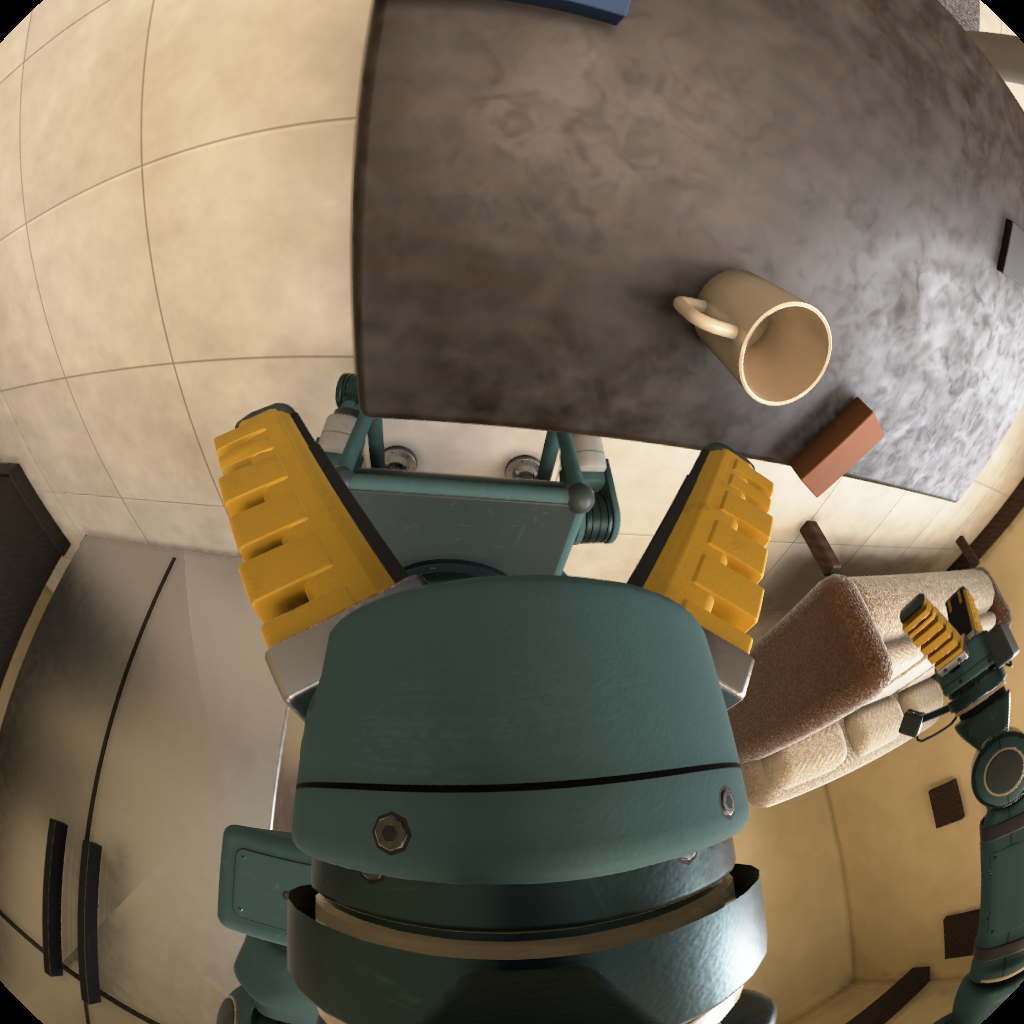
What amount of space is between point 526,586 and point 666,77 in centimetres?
37.1

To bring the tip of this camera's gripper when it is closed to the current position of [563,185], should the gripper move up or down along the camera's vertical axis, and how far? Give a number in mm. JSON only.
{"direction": "up", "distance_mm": 231}

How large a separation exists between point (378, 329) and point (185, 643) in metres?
1.276

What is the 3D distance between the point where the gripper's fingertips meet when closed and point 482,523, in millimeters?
352

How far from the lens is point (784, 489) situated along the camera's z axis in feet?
3.766

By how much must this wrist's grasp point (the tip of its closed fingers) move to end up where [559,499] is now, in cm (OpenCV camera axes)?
(5.4, 0.1, 33.2)

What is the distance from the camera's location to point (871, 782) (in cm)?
198.9

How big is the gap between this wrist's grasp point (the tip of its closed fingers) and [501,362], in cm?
26.9

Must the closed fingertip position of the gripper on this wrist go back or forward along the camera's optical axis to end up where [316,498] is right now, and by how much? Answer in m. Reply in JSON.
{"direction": "back", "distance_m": 0.043}

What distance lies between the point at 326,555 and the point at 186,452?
1268 millimetres

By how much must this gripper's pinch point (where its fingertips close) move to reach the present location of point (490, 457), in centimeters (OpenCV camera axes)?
(-5.1, -12.0, 91.1)

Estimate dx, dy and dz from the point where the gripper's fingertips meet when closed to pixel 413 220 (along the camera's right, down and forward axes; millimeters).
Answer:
(-73, -209, 144)

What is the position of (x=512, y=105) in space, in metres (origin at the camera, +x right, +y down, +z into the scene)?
(0.000, -0.290, 0.198)

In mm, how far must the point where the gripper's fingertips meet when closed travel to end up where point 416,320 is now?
266

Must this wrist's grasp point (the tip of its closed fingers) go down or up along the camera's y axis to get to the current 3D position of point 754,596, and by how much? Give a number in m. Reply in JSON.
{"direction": "down", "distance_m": 0.031}

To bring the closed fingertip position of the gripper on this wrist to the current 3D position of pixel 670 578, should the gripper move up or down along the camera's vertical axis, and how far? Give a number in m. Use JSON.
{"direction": "down", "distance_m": 0.027}

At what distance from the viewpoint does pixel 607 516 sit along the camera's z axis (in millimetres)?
581

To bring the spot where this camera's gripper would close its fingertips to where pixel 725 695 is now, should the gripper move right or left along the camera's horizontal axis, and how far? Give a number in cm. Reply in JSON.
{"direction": "right", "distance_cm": 3.7}

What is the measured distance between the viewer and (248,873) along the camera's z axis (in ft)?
0.622

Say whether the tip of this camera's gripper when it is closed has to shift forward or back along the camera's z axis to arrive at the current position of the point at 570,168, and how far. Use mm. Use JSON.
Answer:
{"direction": "forward", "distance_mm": 119}
